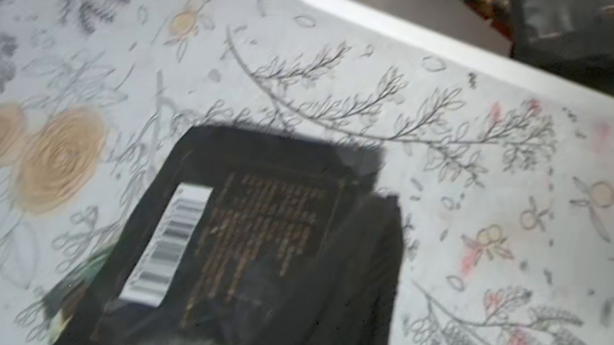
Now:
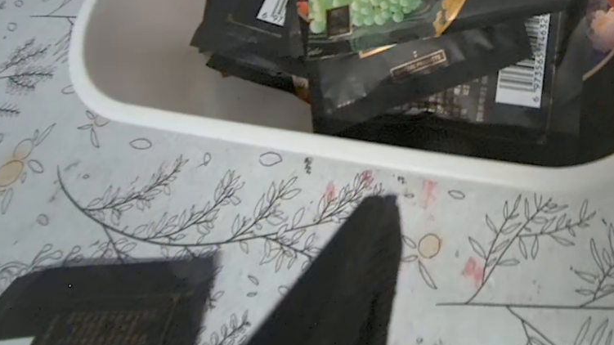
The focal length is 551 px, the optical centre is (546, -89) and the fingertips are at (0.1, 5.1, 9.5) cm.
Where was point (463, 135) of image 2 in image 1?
out of view
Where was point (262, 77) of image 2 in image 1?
out of view
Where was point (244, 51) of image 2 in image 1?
out of view
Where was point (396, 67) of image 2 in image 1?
[609, 6]
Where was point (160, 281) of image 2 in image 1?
[328, 164]
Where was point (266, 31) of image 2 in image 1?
out of view
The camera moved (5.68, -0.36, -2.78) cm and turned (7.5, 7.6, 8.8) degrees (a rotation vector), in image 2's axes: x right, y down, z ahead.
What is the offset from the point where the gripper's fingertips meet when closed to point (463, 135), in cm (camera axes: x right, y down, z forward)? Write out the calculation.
In image 1: out of view, so can't triangulate
Depth by eye: about 19.6 cm
Right of the camera: about -3.0 cm
Down from the camera: about 7.4 cm
Offset = (right, down, depth) - fingertips = (-3.0, 7.4, 19.6) - (0.1, 5.1, 9.5) = (-3.1, 2.3, 10.1) cm
Between the fingers? no
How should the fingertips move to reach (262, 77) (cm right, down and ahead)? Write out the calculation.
In image 1: out of view, so can't triangulate
Depth by eye: about 22.3 cm
Right of the camera: about -11.5 cm
Down from the camera: about 6.3 cm
Offset = (right, down, depth) - fingertips = (-11.5, 6.3, 22.3) - (0.1, 5.1, 9.5) = (-11.6, 1.2, 12.8) cm
Between the fingers? no
